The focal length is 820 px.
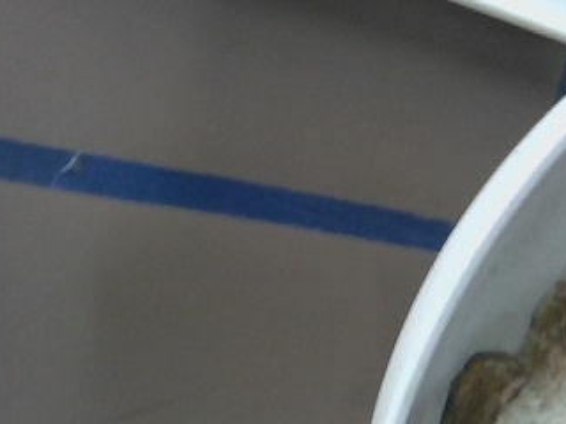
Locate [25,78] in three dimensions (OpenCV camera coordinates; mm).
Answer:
(-60, -31, 194)

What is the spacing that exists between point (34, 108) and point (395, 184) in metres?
0.100

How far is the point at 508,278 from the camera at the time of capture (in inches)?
6.51

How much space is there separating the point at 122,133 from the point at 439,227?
97mm

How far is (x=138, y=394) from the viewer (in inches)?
8.72

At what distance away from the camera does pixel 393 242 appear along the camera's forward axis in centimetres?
23.9

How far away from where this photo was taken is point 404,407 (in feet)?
0.505

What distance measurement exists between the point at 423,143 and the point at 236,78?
0.059 m

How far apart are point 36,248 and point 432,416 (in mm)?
104

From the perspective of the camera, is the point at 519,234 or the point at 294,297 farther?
the point at 294,297

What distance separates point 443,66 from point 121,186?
0.095m

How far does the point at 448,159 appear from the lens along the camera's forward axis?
23.9 centimetres

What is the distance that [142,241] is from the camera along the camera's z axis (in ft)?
0.697

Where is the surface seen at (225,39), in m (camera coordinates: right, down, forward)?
(-0.014, -0.043, 0.208)

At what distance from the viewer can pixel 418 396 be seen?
0.166 meters

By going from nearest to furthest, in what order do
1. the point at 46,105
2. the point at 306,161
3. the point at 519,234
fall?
the point at 519,234, the point at 46,105, the point at 306,161

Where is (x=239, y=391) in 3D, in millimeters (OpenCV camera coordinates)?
(-12, 51, 232)

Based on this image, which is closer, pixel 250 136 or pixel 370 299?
pixel 250 136

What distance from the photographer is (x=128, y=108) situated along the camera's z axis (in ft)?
0.668

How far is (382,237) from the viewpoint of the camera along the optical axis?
237 millimetres

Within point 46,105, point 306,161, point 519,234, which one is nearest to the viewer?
point 519,234
